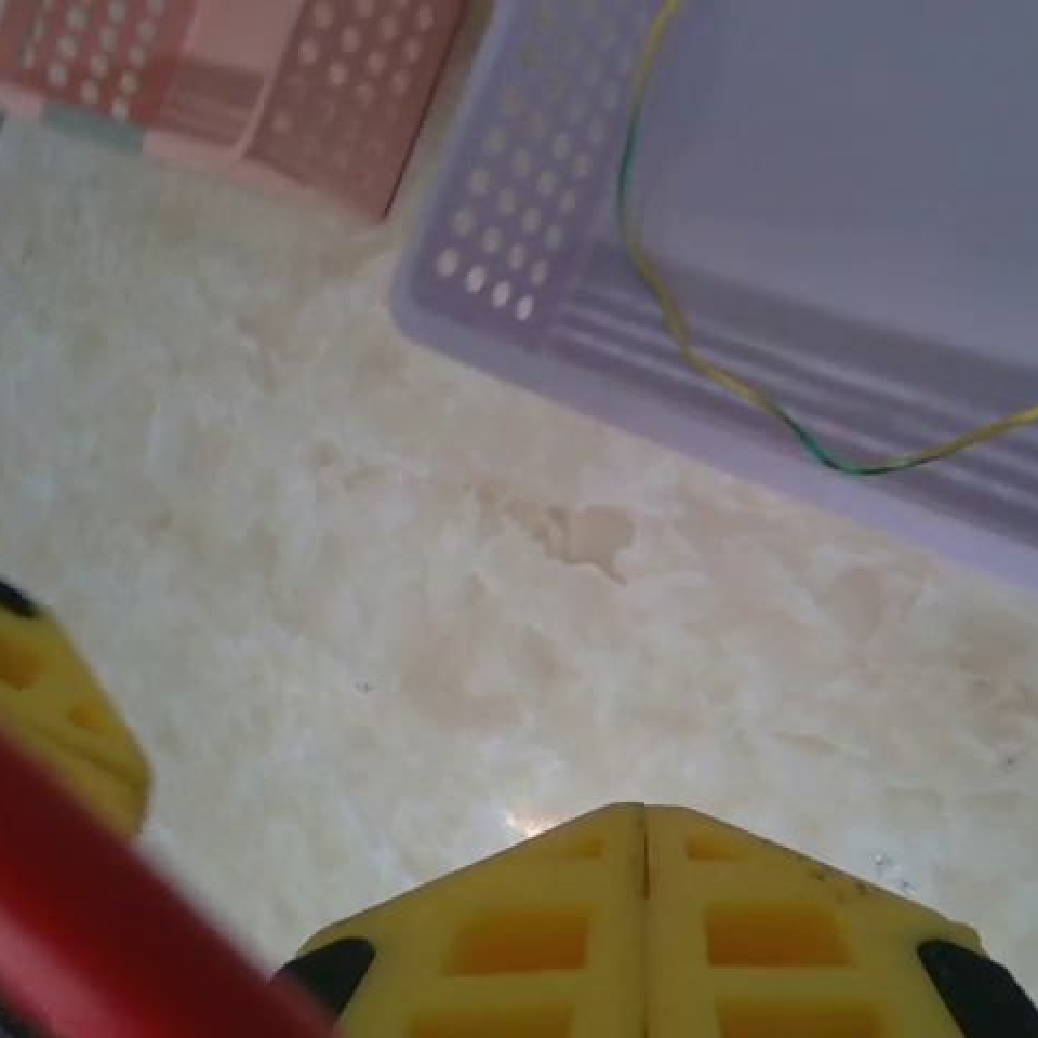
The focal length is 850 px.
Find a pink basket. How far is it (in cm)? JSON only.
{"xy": [301, 96], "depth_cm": 33.3}
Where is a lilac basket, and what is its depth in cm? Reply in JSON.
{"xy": [920, 215], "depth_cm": 29.3}
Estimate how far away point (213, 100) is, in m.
0.46
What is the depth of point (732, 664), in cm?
30.7
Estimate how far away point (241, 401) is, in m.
0.43
